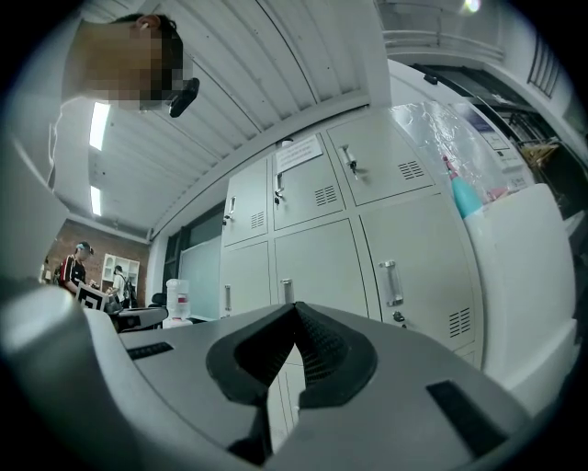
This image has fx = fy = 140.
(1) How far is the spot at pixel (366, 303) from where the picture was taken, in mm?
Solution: 307mm
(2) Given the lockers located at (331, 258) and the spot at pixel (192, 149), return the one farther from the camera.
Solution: the spot at pixel (192, 149)
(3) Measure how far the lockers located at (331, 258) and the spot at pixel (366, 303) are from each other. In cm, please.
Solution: 15.1cm
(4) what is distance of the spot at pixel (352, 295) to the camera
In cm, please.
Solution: 32.8cm
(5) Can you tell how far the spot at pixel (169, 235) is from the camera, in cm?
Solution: 289.1cm
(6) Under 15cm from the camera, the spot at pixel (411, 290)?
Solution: no
